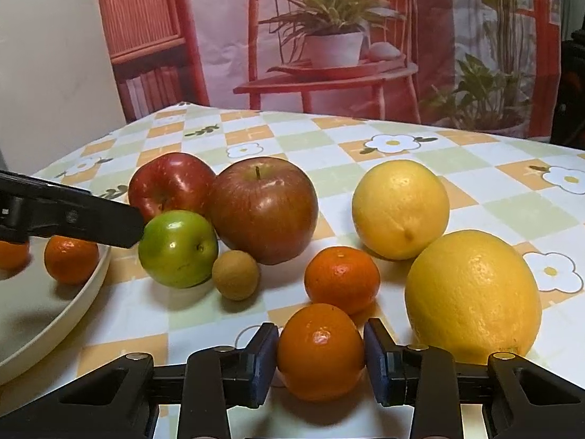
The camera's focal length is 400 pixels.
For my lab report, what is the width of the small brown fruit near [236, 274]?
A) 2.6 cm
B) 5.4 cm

A)

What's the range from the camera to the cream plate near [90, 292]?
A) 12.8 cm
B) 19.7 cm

B)

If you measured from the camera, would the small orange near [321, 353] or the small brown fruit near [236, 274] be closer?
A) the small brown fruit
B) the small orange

B)

